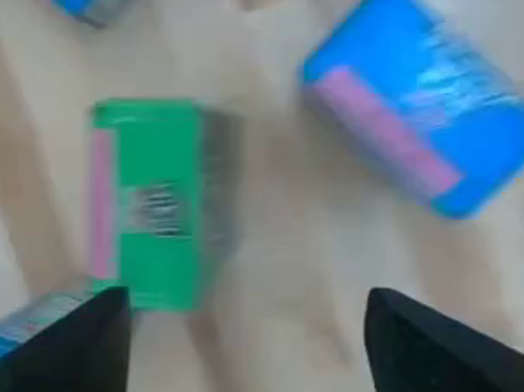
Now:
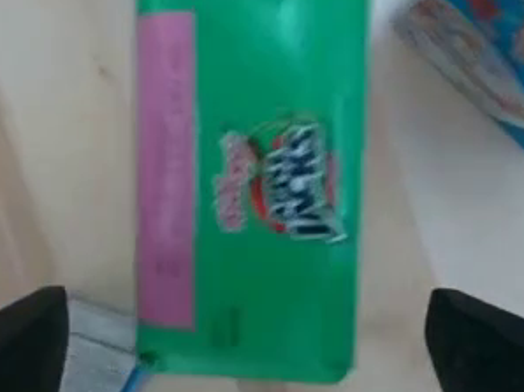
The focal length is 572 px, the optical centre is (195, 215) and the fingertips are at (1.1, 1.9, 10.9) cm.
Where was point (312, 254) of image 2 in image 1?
[174, 244]
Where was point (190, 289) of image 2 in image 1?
[115, 259]
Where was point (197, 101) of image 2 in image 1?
[118, 172]
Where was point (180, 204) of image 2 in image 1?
[109, 220]
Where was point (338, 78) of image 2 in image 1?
[183, 165]
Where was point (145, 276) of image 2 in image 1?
[97, 250]
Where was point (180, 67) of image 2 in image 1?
[109, 157]
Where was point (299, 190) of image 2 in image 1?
[166, 213]
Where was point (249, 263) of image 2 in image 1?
[144, 248]
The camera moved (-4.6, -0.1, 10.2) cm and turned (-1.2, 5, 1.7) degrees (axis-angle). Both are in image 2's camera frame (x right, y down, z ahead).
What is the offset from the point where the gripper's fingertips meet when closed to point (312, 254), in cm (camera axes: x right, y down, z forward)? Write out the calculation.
Same point in image 1: (174, 244)
Lens distortion: small
Corrected for the turn = (174, 244) rotated by (1.2, -5, -1.7) degrees = (124, 234)
Disparity in x = 124 - 312 = -188 px
Pixels from centre = 124 - 195 = -71 px
Depth = (focal length * move right - pixels from centre * move ahead) / disparity = (572 * (-4.6) - (-71) * 10.2) / (-188) = (-2631.2 - (-724.2)) / (-188) = -1907 / (-188) = 10.1 cm
Right of the camera = (x - centre x) * depth / focal length = (312 - 195) * 10.1 / 572 = 2.1 cm
Down from the camera = (y - centre y) * depth / focal length = (254 - 215) * 10.1 / 572 = 0.7 cm
Offset = (right, down, depth) - fingertips = (2.1, 0.7, 10.1) - (1.1, 1.9, 10.9) = (1.0, -1.2, -0.8) cm
Is that point where the fingertips would close? maybe
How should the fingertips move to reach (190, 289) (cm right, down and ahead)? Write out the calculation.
Same point in image 1: (115, 259)
Lens distortion: small
Corrected for the turn = (115, 259) rotated by (1.2, -5, -1.7) degrees = (65, 251)
Disparity in x = 65 - 190 = -125 px
Pixels from centre = 65 - 195 = -130 px
Depth = (focal length * move right - pixels from centre * move ahead) / disparity = (572 * (-4.6) - (-130) * 10.2) / (-125) = (-2631.2 - (-1326)) / (-125) = -1305.2 / (-125) = 10.4 cm
Right of the camera = (x - centre x) * depth / focal length = (190 - 195) * 10.4 / 572 = -0.1 cm
Down from the camera = (y - centre y) * depth / focal length = (289 - 215) * 10.4 / 572 = 1.3 cm
Offset = (right, down, depth) - fingertips = (-0.1, 1.3, 10.4) - (1.1, 1.9, 10.9) = (-1.2, -0.6, -0.5) cm
Is that point where the fingertips would close? yes
